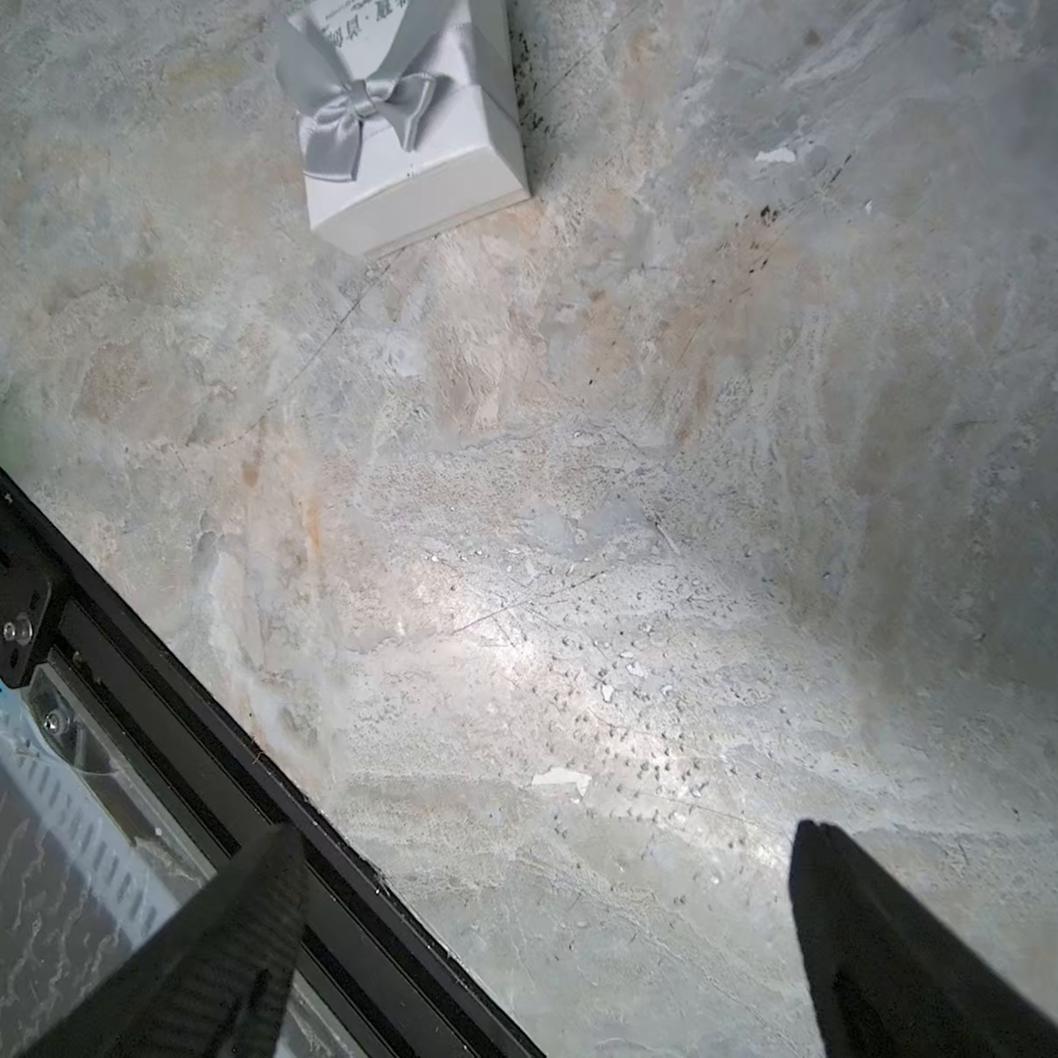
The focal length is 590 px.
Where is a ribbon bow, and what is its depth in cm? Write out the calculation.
Pixel: (340, 100)
Edges: (298, 106), (475, 72)
Apparent size = sqrt((475 - 298)**2 + (106 - 72)**2) = 180 px
Real size ~ 6.6 cm
Distance = focal length * real size / apparent size = 590 * 6.6 / 180 = 21.6 cm
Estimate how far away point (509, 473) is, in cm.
21.9
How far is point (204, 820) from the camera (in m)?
0.275
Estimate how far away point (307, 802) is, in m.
0.255
